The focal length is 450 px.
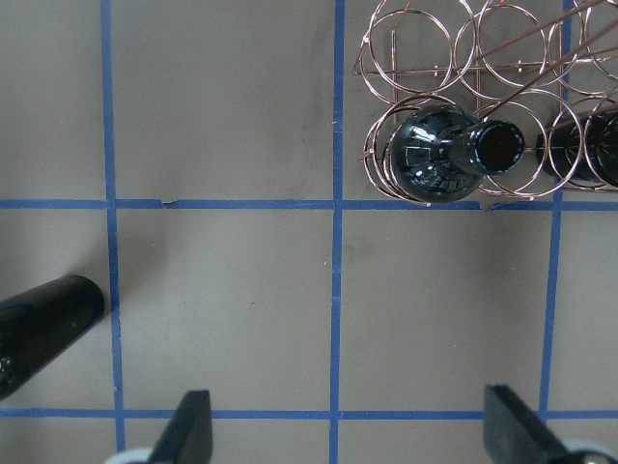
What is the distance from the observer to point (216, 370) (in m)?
0.502

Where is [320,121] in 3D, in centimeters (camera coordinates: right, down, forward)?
(0.6, -11.4, 47.2)

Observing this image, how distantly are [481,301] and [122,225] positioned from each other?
0.402 m

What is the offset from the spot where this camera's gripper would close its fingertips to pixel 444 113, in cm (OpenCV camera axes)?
(8.0, -14.1, 15.3)

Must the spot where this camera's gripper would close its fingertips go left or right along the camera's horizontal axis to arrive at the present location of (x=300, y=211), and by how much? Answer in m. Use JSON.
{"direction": "left", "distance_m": 0.026}

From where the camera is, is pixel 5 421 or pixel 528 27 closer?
pixel 528 27

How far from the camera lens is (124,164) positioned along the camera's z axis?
0.477m

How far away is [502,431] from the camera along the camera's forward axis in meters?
0.131

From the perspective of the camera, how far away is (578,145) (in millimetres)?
384

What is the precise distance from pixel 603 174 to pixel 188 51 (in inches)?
15.92

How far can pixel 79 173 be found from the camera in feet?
1.568

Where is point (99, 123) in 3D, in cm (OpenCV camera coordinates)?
(-22.8, -11.2, 47.2)

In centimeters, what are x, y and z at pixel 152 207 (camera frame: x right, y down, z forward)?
(-17.6, -2.3, 48.2)

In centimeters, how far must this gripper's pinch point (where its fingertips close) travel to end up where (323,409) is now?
37.5

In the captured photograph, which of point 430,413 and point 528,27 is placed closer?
point 528,27

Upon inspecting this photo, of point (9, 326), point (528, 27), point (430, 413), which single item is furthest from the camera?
point (430, 413)

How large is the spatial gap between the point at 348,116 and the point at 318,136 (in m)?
0.038

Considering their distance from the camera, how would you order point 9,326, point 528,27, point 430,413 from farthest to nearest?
point 430,413, point 528,27, point 9,326

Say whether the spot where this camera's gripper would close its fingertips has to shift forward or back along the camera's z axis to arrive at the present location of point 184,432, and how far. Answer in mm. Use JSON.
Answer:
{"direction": "back", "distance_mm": 43}

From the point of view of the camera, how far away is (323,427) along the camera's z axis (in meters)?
0.509

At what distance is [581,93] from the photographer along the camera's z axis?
433 millimetres

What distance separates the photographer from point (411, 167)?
315 millimetres

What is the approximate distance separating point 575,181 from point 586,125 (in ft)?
0.375

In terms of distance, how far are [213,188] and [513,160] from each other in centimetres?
32.8

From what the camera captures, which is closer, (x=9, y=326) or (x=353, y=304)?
(x=9, y=326)

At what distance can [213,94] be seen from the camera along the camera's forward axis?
46.8cm

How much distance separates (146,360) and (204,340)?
0.229ft
